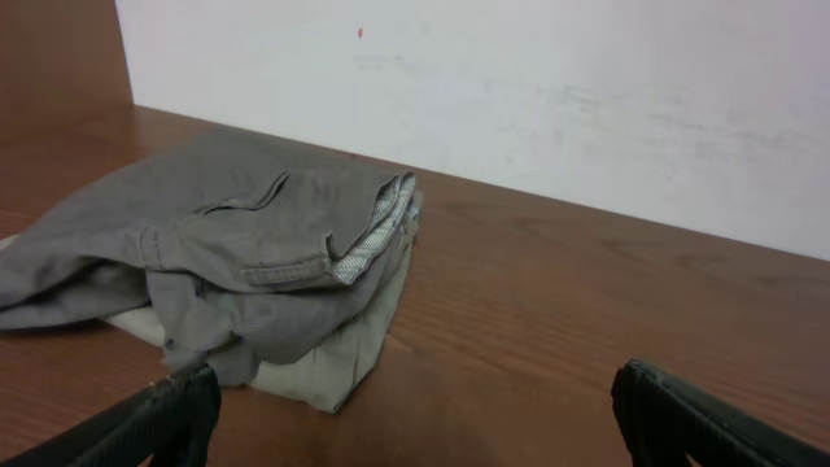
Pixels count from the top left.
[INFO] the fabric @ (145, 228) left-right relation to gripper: left
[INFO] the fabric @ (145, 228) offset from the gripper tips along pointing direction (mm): 161
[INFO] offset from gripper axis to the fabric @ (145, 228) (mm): 167 to the left / 38 down
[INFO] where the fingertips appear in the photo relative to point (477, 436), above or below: above
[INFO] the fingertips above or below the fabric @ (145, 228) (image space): below
